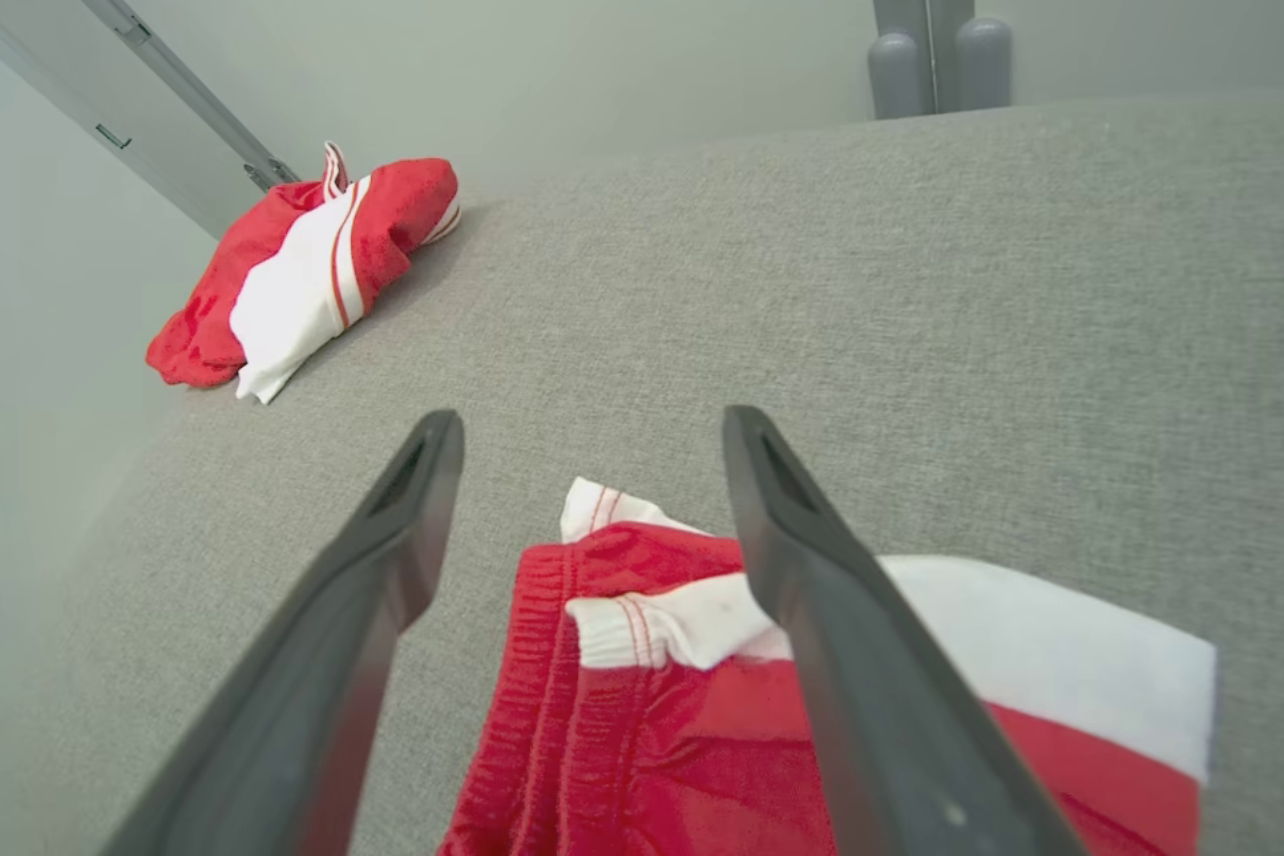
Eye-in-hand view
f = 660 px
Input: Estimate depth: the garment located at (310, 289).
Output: 382 mm
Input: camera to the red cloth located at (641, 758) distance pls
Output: 164 mm
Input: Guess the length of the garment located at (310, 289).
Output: 173 mm
